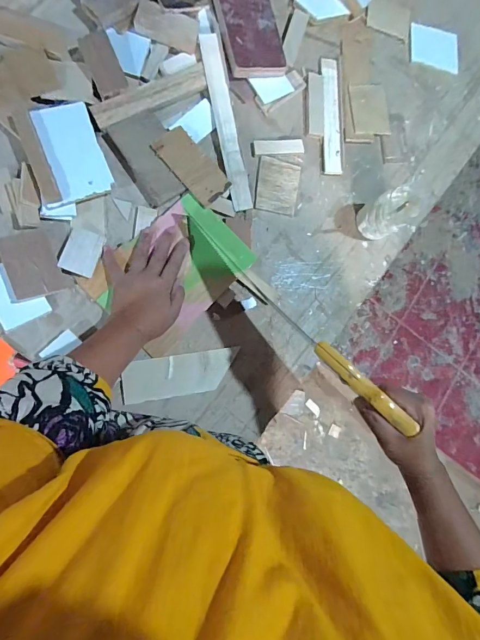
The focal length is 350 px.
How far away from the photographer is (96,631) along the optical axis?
14.1cm

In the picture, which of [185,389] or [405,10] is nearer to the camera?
[185,389]

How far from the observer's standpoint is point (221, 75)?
0.536 m

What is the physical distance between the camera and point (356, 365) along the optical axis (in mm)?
1216

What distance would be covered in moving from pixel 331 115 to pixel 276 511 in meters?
0.605

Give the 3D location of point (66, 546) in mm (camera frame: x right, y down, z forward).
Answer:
(-84, 110, 169)

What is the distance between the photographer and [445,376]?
1.283 m

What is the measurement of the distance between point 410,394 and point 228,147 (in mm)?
439

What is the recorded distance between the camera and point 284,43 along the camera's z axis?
1.918 ft

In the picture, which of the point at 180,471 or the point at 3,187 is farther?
the point at 3,187

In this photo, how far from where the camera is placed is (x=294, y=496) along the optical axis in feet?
0.918

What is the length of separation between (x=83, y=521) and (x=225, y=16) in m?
0.682

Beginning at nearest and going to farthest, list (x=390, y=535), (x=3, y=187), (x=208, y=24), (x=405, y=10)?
1. (x=390, y=535)
2. (x=3, y=187)
3. (x=208, y=24)
4. (x=405, y=10)

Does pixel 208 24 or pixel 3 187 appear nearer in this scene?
pixel 3 187

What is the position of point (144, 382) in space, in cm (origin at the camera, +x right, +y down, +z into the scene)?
(-14.0, 9.1, 51.0)

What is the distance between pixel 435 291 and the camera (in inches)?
50.96

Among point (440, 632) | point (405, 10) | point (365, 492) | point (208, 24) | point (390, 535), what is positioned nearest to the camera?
point (440, 632)

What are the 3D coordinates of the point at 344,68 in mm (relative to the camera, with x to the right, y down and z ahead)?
(183, -438, 606)

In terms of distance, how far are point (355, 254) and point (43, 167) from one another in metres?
0.495

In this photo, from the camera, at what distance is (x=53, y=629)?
13.6 centimetres

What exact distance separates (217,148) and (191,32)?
170 millimetres

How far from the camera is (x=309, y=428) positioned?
1287 mm

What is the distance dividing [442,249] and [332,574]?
4.482 feet
